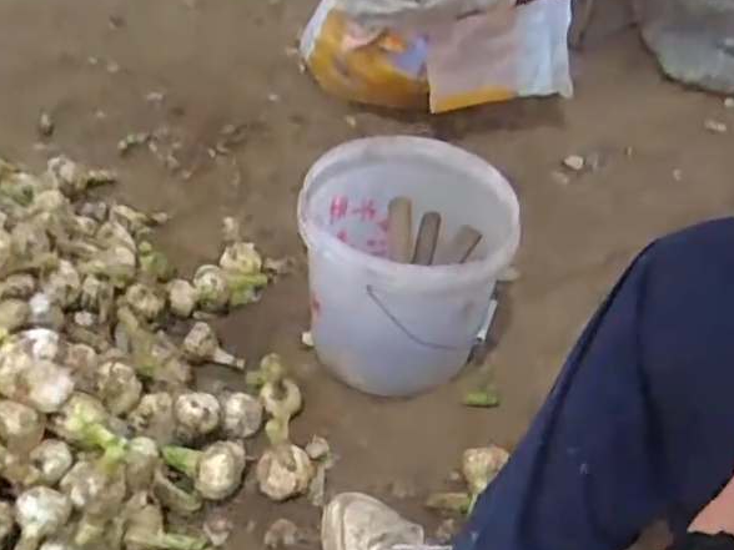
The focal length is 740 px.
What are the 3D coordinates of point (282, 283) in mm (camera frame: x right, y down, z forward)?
(-116, 12, 1025)

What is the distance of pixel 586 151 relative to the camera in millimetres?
1166

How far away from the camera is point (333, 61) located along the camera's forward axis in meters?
1.21

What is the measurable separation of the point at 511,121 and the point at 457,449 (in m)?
0.61

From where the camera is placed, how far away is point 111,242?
98.5 cm

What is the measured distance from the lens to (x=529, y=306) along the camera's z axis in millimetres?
1021

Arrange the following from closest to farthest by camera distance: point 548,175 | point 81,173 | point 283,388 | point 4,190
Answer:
point 283,388, point 4,190, point 81,173, point 548,175

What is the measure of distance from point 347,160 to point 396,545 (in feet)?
1.50

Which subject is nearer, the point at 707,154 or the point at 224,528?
the point at 224,528

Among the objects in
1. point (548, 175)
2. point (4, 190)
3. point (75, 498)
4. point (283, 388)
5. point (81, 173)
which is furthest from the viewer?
point (548, 175)

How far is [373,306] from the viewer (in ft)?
2.52

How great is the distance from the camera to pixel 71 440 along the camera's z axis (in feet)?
2.41

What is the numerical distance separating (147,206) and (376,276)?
1.737ft

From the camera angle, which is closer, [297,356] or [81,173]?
[297,356]

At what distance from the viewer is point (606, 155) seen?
1171 mm

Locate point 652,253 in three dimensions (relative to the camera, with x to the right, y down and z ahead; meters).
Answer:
(0.204, -0.015, 0.526)

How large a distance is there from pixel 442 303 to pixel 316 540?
0.907 feet

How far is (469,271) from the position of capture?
755mm

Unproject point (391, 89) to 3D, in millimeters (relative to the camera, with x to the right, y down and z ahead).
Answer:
(40, -303, 1213)

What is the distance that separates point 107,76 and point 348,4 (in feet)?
1.42

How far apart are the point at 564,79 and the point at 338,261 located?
580mm

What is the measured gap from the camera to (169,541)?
740 mm

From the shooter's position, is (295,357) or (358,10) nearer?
(295,357)
